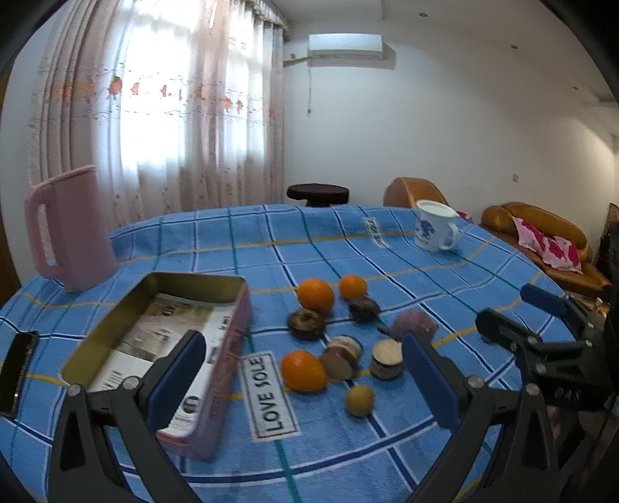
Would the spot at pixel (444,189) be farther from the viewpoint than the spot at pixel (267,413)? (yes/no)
Yes

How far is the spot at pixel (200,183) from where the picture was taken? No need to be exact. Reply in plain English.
The spot at pixel (200,183) lies at roughly 1.3 m from the camera.

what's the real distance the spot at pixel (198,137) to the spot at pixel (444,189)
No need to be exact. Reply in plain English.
Straight-line distance, the spot at pixel (198,137) to the spot at pixel (444,189): 2.5 m.

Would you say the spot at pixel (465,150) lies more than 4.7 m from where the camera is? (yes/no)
No

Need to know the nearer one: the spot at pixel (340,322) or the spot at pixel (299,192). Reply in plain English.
When the spot at pixel (340,322) and the spot at pixel (299,192) are compared by distance to the camera, the closer is the spot at pixel (340,322).

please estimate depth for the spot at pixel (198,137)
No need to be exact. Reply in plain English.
The depth of the spot at pixel (198,137) is 1.2 m.

